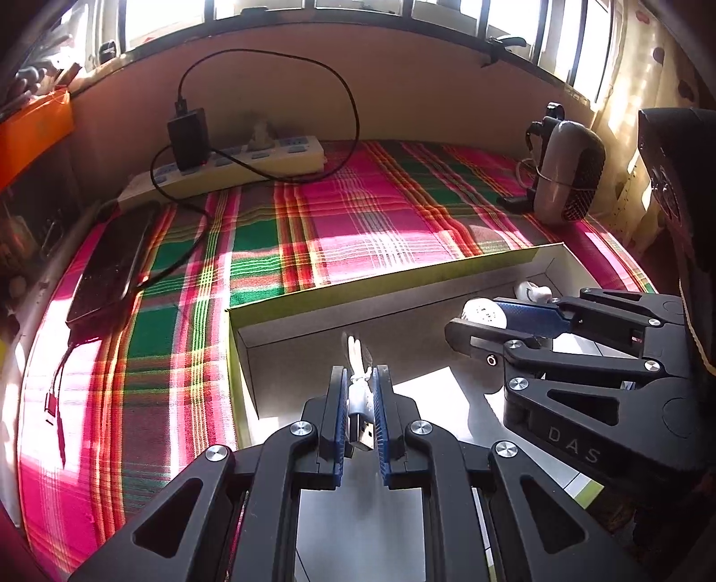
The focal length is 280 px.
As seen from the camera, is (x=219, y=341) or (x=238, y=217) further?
(x=238, y=217)

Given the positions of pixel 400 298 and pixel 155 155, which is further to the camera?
pixel 155 155

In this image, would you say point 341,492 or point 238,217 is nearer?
point 341,492

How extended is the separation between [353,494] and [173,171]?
0.352m

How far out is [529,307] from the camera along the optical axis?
0.135m

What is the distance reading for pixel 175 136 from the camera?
0.685 ft

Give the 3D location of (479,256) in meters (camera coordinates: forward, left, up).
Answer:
(0.149, -0.071, 0.028)

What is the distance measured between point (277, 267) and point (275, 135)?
0.276 metres

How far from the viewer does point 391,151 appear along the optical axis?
349 millimetres

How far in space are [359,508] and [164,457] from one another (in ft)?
0.326

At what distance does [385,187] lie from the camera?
0.271 m

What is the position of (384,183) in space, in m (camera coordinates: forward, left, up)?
(0.277, -0.028, 0.130)

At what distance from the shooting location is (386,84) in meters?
0.312

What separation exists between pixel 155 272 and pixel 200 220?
7.1cm

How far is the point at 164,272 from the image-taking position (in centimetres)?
17.5

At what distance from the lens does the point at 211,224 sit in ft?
0.706

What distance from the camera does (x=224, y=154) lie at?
0.246 m

